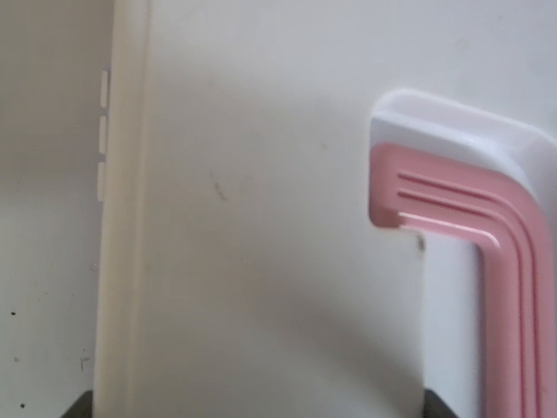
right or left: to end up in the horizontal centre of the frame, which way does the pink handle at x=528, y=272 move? Left.
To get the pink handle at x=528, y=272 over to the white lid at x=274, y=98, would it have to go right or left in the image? Left.
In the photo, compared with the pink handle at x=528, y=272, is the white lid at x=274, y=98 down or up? Up.
